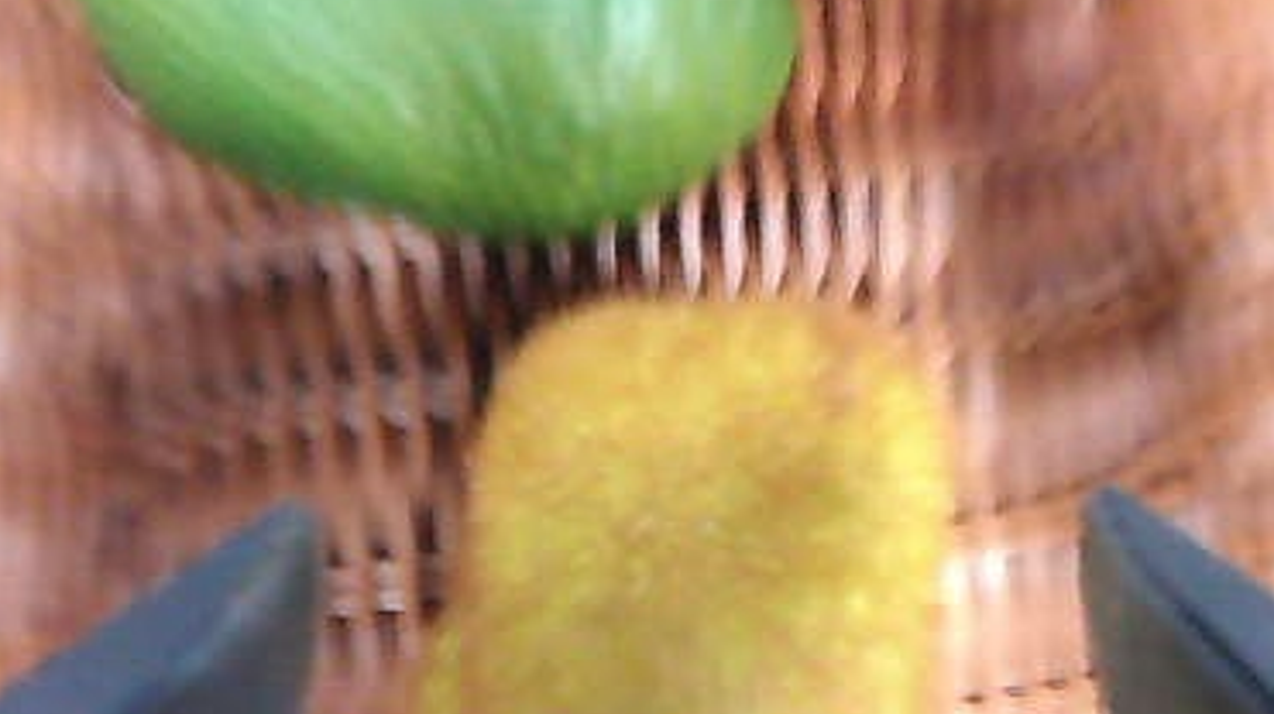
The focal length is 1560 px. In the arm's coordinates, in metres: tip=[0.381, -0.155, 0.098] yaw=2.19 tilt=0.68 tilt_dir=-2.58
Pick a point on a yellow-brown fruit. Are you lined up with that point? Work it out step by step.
Yellow-brown fruit: pixel (674, 647)
Where the gripper would land if lowered vertically: (708, 560)
Error right in the image ≈ -0.003 m
Error up in the image ≈ -0.008 m
Image right, in the arm's axes = (cos(yaw), sin(yaw)) = (cos(2.19), sin(2.19)) = (-0.580, 0.814)
Image up, in the arm's axes = (-sin(yaw), cos(yaw)) = (-0.814, -0.580)
Move = error right * image right + error up * image up = -0.003 * (-0.580, 0.814) + (-0.008) * (-0.814, -0.580) = (0.008, 0.002) m
New position = tip + move = (0.381, -0.155) + (0.008, 0.002) = (0.389, -0.153) m
Length of the move = sqrt(0.008^2 + 0.002^2) = 0.008 m
Lined up (within 0.02 m)? 0.008 < 0.02, so yes
